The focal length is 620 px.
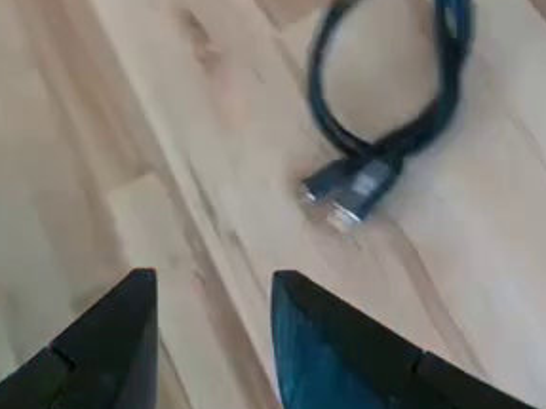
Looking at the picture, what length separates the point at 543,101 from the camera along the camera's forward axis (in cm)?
35.9

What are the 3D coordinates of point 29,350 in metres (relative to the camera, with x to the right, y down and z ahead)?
(-0.144, 0.087, 0.347)

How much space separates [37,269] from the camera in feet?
1.180

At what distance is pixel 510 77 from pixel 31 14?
1.001 feet

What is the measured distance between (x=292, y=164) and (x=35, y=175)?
0.531ft

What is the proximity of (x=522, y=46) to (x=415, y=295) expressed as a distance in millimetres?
152

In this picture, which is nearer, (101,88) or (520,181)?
(520,181)

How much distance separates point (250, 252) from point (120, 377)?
28.6cm

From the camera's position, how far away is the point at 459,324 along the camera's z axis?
33.3 cm

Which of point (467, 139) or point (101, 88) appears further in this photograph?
point (101, 88)

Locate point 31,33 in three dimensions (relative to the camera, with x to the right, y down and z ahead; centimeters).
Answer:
(-16.6, -11.9, 40.4)

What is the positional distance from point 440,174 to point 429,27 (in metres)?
0.089

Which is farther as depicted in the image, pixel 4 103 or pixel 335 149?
pixel 4 103

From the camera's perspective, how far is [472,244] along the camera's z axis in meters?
0.343

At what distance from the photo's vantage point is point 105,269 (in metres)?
0.356

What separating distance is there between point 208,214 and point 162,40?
12.0 cm

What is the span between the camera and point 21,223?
0.368m

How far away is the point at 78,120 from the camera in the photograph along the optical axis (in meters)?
0.383

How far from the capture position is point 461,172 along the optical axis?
35.3 centimetres

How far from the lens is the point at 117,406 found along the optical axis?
62mm

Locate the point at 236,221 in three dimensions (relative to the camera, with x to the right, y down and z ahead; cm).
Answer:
(-2.2, 1.0, 35.7)
